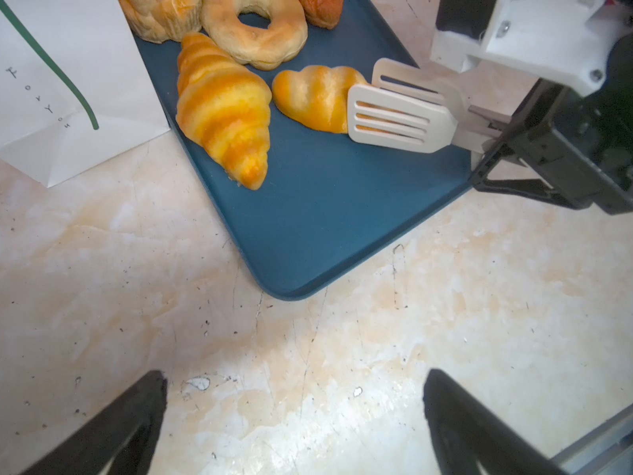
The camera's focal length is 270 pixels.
the ridged croissant @ x=224, y=94 camera distance ... 209 millimetres.
required lateral move for the white paper bag @ x=31, y=75 ... Left.
the round bun @ x=261, y=46 lateral side relative to the gripper ... Left.
the white paper bag @ x=31, y=75 forward offset from the gripper tips along the tool axis ... 113 millimetres.
gripper translation to the blue tray @ x=342, y=195 ... 50 millimetres right, 4 millimetres up, 185 millimetres forward.
